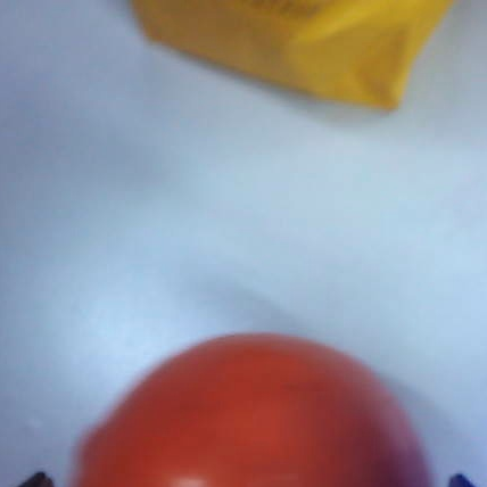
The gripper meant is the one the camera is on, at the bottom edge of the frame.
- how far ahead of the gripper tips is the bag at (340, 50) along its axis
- 9.5 centimetres.
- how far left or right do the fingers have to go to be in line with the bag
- 2.0 centimetres right.
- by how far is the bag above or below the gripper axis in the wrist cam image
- 6.4 centimetres up.
